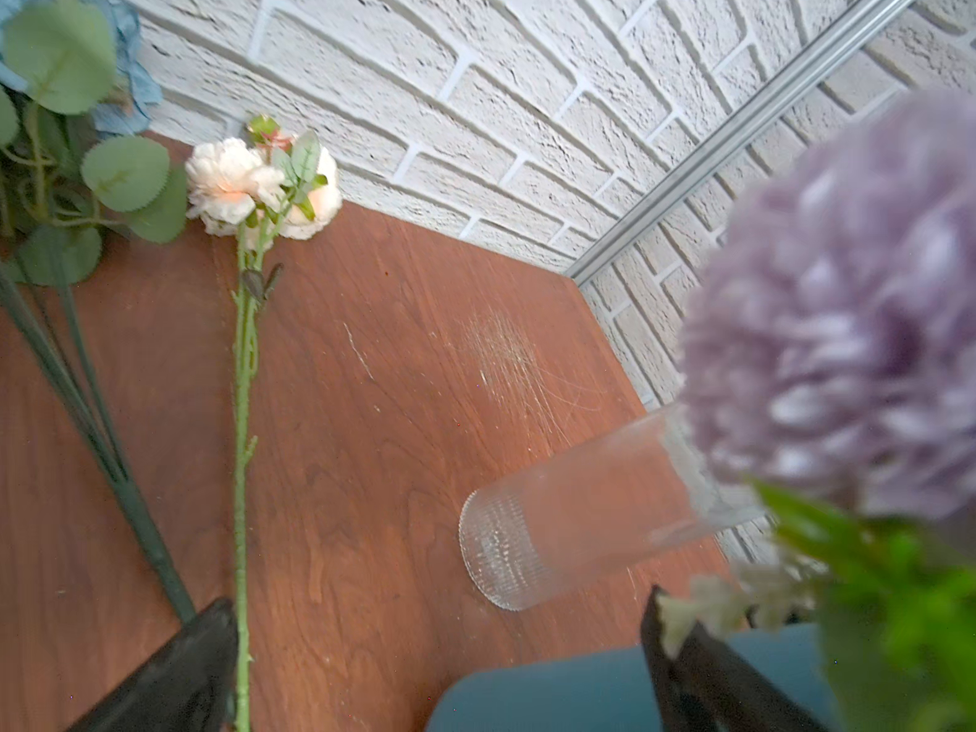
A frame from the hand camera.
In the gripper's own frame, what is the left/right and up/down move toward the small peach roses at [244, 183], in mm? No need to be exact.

left: 135 mm, up: 71 mm

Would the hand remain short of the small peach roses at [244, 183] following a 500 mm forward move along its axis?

no

